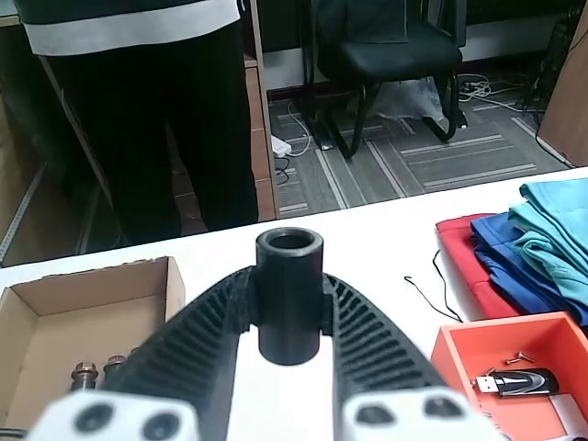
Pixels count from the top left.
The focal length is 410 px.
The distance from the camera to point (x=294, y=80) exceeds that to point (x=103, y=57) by 116 cm.
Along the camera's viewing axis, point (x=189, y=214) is 128 cm out.
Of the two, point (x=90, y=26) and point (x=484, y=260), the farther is point (x=90, y=26).
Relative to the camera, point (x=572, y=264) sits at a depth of 33 cm.
